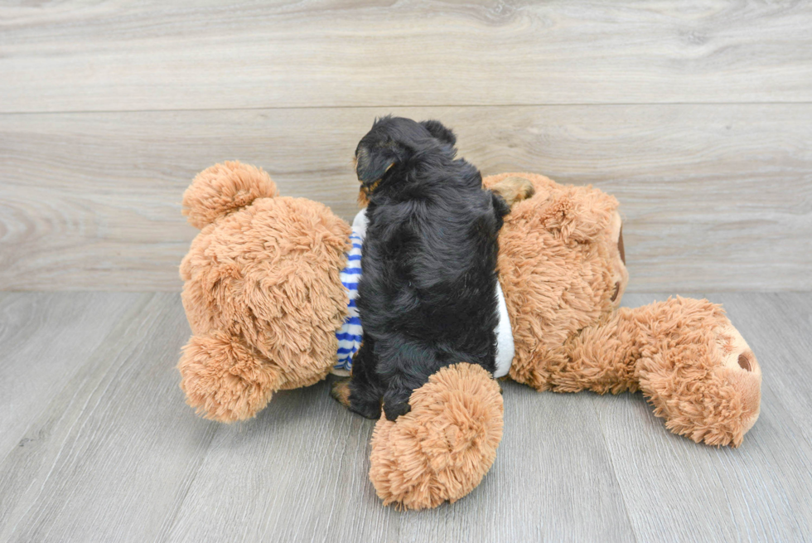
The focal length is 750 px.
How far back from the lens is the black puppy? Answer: 0.594 meters
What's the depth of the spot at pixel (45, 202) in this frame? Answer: 0.848 meters
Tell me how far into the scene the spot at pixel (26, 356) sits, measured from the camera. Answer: 0.788 meters
